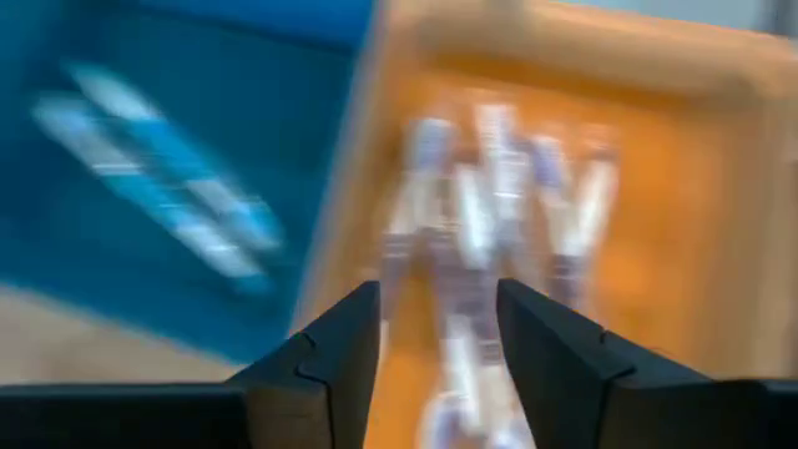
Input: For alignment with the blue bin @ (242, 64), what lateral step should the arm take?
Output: Left by 11.6 cm.
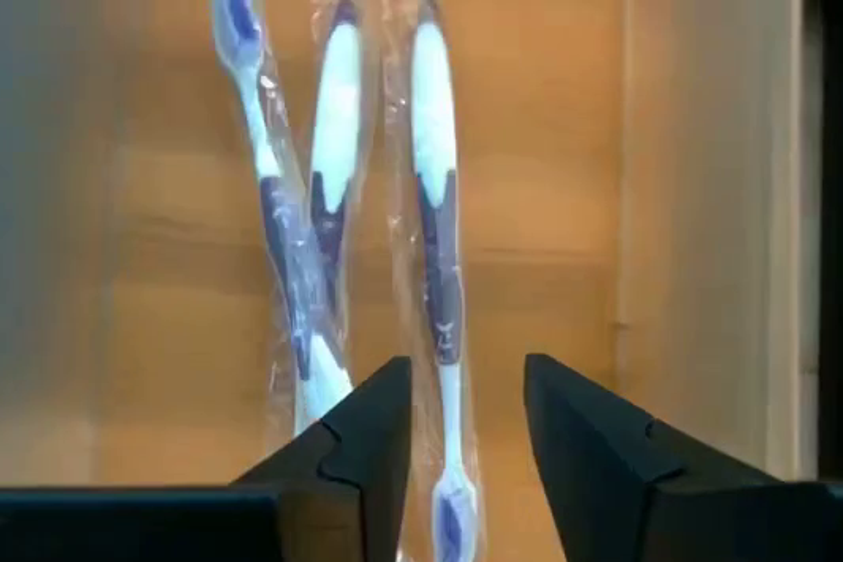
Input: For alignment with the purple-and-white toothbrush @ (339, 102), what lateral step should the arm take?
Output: Left by 3.9 cm.
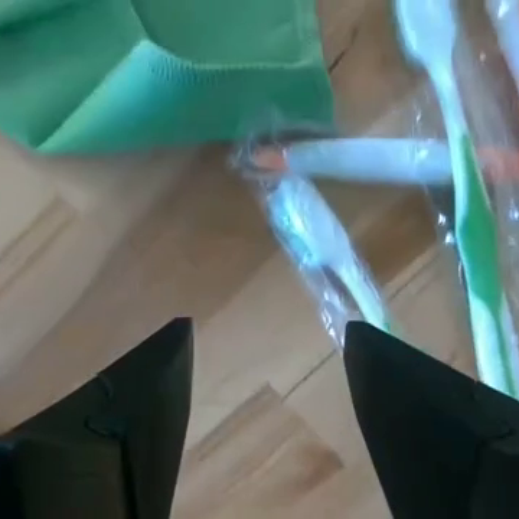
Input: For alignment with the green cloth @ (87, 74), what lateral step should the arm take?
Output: Left by 5.2 cm.
